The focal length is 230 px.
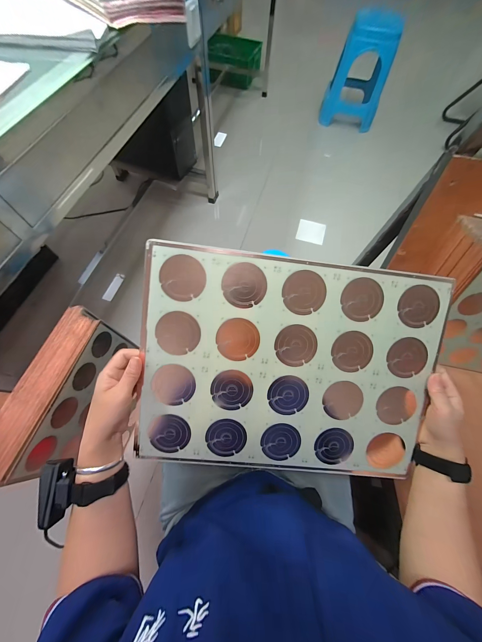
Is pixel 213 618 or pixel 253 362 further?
pixel 253 362

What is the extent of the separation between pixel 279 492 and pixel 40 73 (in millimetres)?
823

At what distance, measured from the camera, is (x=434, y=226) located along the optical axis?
55.6 cm

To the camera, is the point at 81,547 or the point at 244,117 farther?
the point at 244,117

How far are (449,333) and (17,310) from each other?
1.533m

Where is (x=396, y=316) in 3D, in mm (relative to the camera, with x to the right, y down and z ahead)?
(232, -6, 347)

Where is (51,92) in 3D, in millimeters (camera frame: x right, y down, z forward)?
(-320, -386, 392)

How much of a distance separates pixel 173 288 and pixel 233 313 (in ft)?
0.300

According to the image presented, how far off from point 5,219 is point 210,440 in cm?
48.4

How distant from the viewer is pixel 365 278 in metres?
0.339

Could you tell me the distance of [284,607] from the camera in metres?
0.209

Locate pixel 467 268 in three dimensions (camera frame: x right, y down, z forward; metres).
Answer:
(0.501, -0.116, 0.513)

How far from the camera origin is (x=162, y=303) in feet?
1.082

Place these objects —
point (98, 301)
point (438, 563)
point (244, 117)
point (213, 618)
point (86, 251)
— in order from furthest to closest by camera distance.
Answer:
point (244, 117) → point (86, 251) → point (98, 301) → point (438, 563) → point (213, 618)

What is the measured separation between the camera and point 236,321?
34.1 cm

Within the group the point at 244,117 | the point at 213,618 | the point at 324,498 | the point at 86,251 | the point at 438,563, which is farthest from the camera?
the point at 244,117

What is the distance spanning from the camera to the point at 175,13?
53.3cm

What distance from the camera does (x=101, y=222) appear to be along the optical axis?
4.059 ft

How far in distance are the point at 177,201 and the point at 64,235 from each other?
571 mm

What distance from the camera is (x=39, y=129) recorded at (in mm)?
387

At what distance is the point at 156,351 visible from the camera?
1.110 feet

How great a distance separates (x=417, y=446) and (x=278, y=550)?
272 millimetres

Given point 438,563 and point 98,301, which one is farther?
point 98,301
